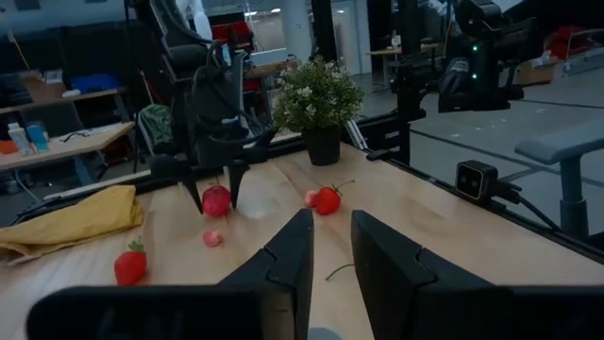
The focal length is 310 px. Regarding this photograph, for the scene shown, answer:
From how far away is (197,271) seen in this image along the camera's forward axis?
0.398 meters

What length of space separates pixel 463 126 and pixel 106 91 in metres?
4.403

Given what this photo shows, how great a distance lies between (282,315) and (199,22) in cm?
257.5

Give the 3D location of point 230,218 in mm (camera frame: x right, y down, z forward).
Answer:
(-125, 78, 520)

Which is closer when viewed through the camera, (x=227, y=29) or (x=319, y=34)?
(x=319, y=34)

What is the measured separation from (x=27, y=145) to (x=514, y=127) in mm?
4181

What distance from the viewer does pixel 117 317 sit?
0.117 ft

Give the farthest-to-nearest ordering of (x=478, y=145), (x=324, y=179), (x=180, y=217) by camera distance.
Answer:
(x=478, y=145)
(x=324, y=179)
(x=180, y=217)

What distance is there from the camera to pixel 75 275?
0.434 meters

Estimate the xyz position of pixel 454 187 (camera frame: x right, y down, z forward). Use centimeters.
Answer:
(23.5, 2.3, 47.6)

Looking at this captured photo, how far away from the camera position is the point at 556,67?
15.250 ft

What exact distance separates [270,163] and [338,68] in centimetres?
27.9

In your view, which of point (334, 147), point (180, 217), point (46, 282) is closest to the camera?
point (46, 282)

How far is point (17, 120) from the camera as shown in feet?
11.685

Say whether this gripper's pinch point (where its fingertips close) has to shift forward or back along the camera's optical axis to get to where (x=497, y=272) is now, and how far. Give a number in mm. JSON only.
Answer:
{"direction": "forward", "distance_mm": 208}

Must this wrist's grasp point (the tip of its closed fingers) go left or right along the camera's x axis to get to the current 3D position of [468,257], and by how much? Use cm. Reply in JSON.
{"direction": "right", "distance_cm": 17.6}

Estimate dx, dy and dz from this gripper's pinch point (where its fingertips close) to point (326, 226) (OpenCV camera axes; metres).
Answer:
(0.022, 0.059, 0.338)

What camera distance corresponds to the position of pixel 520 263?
0.324 meters

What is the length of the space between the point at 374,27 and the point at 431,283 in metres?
5.712

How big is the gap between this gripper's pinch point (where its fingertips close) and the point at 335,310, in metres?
0.230

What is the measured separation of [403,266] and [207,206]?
0.493 meters

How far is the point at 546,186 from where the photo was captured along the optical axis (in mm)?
2155

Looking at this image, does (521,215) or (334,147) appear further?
(334,147)

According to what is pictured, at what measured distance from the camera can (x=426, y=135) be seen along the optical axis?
348.7 cm

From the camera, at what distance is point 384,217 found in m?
0.445

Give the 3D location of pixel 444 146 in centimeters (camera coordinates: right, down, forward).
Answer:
(142.2, -26.4, 307.6)

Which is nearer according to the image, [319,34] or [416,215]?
[416,215]
